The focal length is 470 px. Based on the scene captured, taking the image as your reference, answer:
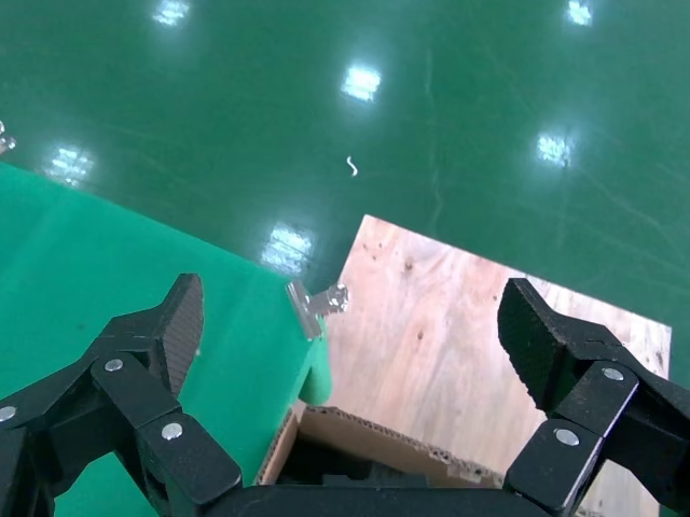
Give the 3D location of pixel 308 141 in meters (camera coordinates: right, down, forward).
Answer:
(-0.049, -0.156, 0.628)

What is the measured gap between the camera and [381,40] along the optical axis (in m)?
0.697

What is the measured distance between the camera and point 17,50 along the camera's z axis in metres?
0.646

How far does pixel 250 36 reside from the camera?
68.2 centimetres

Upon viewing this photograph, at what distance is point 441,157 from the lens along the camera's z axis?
637 mm

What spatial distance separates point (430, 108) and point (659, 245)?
1.136 feet

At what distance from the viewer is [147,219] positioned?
546 mm

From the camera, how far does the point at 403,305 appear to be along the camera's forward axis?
0.561m

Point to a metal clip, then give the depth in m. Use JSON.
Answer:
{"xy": [316, 308], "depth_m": 0.524}

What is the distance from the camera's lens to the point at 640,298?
0.590 m

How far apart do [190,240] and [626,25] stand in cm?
73.2

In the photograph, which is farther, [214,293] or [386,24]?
[386,24]

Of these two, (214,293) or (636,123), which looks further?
(636,123)

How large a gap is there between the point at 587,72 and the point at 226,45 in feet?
1.734

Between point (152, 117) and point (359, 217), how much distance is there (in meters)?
0.311

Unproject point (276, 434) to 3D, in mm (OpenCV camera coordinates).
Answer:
(-70, 179, 473)

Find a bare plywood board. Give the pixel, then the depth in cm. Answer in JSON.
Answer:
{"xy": [469, 312], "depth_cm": 56.4}

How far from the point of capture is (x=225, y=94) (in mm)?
645
